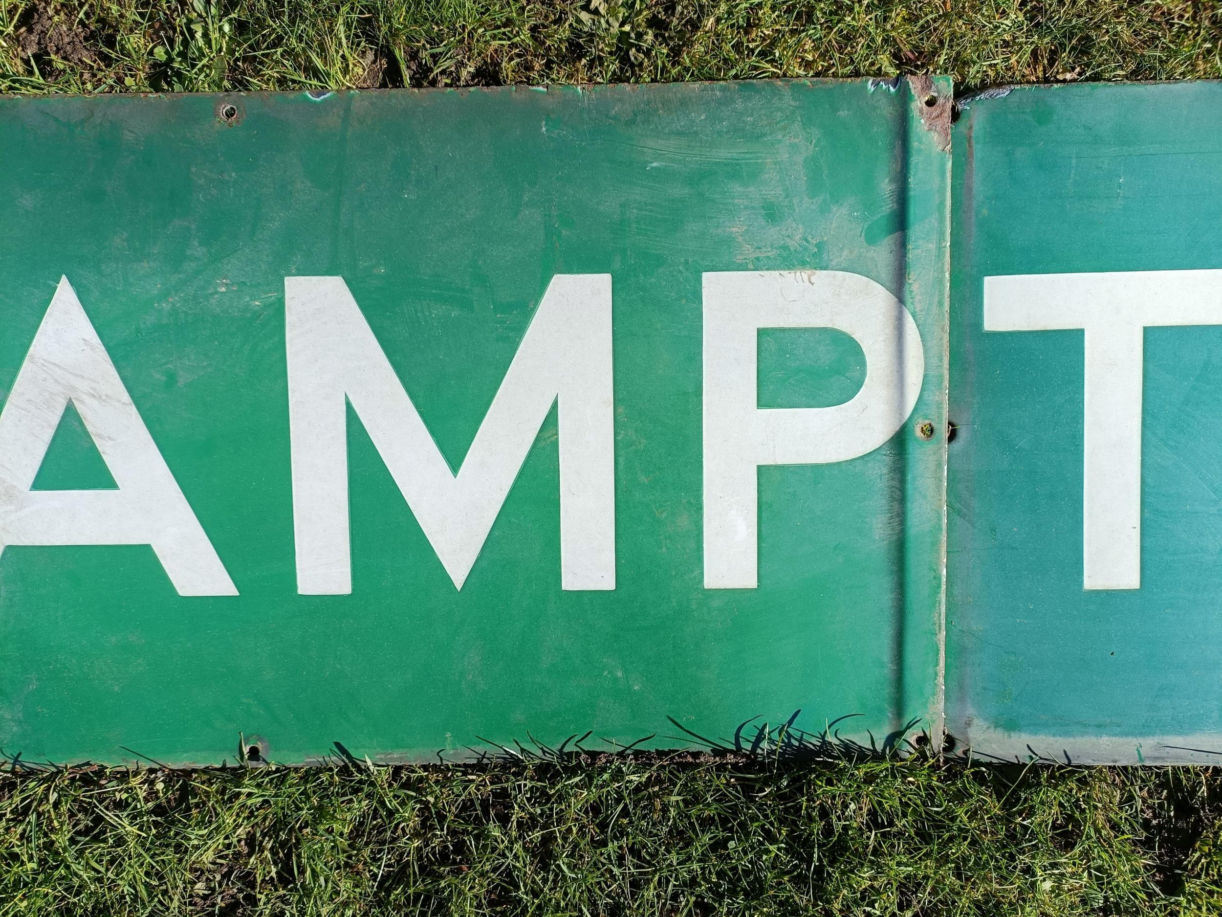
camera depth of the white letter m at pixel <414, 453> (centimetres) = 83.2
point <1180, 318> camera range (centimetres) = 81.8
point <814, 289> observed depth (centimetres) = 82.4
point <590, 506> z distance from camera (centimetres) = 83.4
